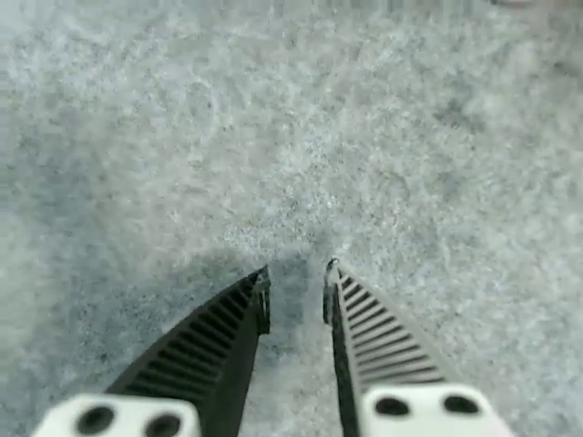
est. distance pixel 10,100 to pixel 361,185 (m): 0.14
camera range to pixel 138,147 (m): 0.15
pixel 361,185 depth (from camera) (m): 0.13
